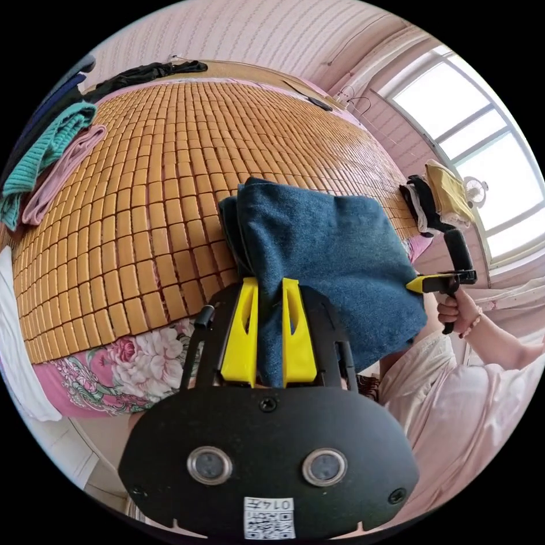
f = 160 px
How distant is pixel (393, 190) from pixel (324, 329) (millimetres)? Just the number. 802
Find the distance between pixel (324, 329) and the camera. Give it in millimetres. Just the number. 80
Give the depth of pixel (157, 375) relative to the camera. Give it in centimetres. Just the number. 13.8
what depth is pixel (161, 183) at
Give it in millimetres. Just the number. 193
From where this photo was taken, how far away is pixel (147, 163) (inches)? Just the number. 7.5
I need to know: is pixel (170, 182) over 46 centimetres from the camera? no
